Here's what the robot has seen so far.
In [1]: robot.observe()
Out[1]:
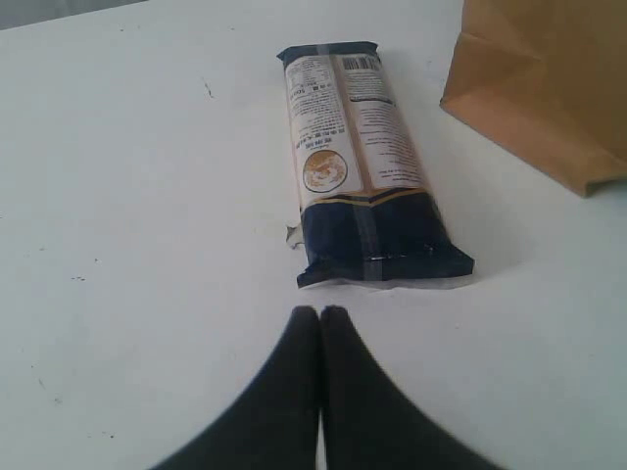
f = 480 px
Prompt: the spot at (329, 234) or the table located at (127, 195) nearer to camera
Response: spot at (329, 234)

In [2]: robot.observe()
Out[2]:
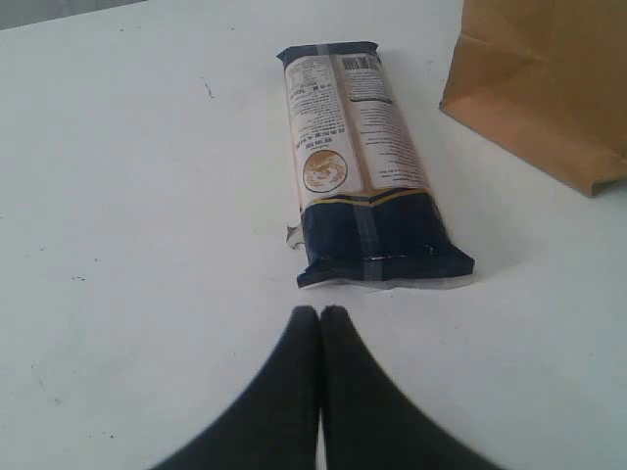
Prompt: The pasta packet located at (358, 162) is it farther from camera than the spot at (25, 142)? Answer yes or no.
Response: no

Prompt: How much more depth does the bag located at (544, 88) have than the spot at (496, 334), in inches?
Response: 2.6

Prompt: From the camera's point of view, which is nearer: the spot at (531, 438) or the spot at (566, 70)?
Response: spot at (531, 438)

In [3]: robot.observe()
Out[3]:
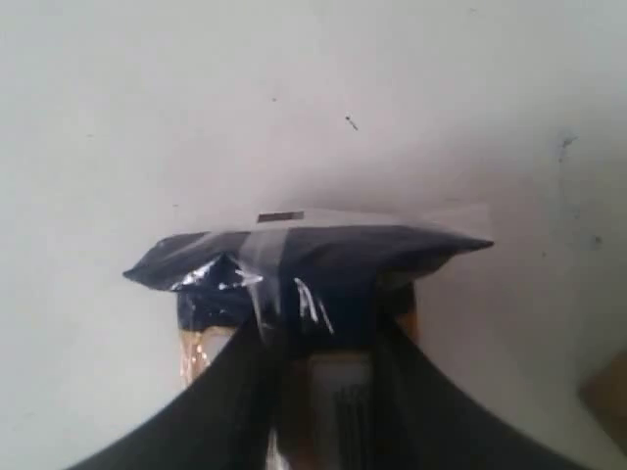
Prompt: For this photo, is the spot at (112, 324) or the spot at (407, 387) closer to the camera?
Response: spot at (407, 387)

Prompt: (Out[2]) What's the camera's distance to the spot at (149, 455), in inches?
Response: 8.7

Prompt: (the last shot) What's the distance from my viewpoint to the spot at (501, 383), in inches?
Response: 6.7

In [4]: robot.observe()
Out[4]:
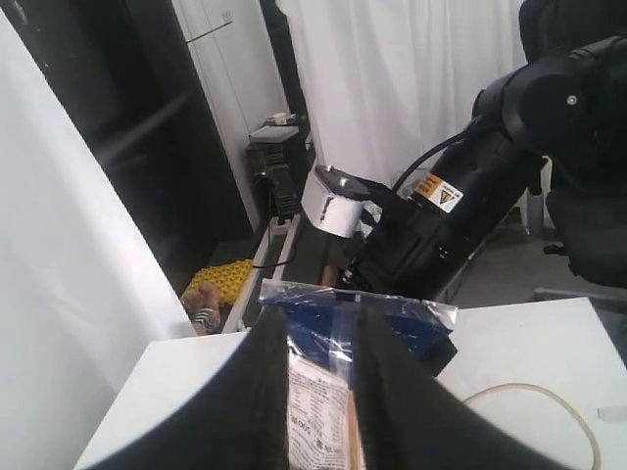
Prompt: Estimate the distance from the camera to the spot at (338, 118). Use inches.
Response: 91.1

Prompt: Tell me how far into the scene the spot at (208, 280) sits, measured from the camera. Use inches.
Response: 102.4

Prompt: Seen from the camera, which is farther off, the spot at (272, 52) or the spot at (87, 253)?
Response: spot at (272, 52)

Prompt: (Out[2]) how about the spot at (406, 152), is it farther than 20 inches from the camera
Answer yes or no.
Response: no

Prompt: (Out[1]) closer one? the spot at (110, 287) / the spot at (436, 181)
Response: spot at (110, 287)

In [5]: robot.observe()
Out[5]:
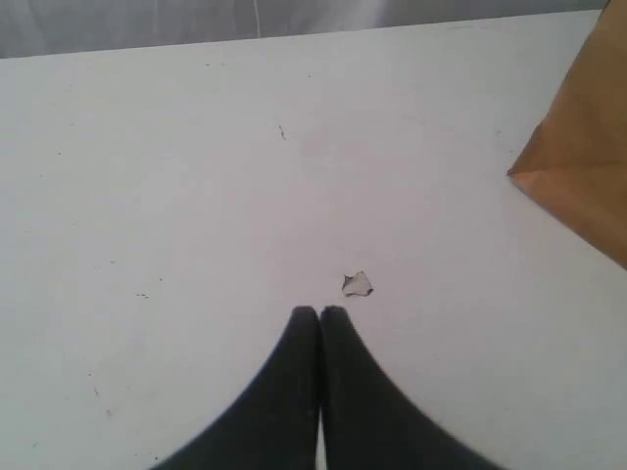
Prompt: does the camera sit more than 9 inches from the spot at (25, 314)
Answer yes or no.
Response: yes

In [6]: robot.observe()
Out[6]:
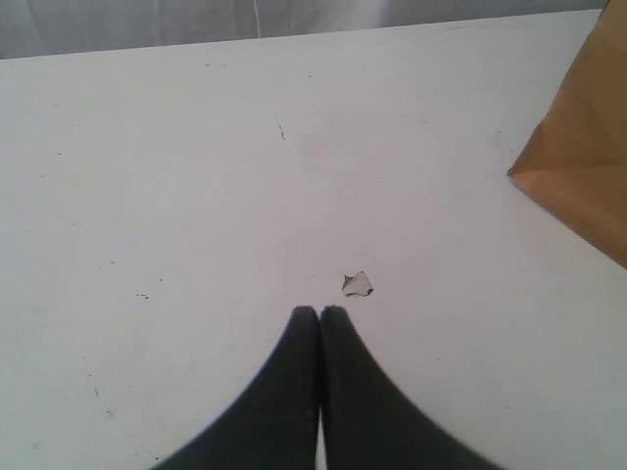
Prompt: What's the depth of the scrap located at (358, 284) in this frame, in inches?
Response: 12.6

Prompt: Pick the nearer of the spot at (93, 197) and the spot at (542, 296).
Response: spot at (542, 296)

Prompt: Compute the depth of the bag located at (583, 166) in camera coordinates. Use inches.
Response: 13.4

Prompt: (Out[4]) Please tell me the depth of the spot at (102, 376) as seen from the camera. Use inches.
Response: 31.9

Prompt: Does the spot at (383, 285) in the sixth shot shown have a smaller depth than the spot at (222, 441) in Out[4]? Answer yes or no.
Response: no

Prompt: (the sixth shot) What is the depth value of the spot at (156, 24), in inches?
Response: 27.3

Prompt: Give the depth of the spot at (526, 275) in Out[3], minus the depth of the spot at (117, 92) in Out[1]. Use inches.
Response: -11.4

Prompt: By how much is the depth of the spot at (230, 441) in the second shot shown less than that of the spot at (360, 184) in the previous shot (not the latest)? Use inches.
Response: 13.6

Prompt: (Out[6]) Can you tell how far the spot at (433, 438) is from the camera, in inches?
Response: 2.6

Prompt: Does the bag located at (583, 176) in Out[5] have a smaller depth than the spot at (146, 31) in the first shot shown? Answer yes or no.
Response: yes

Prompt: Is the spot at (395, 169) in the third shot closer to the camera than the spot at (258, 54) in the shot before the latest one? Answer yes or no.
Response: yes

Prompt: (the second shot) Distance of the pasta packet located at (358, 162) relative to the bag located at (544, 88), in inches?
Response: 5.1

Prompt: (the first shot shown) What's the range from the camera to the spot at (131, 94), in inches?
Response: 18.0

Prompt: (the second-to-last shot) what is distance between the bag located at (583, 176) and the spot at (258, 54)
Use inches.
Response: 17.5

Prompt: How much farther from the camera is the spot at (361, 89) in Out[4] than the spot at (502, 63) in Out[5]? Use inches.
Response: 62.7

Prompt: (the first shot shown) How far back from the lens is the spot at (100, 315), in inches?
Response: 10.9

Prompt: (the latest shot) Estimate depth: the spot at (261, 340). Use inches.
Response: 11.3

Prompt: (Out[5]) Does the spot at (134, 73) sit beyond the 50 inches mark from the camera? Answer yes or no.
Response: no

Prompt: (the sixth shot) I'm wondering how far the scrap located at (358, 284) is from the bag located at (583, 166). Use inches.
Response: 7.1

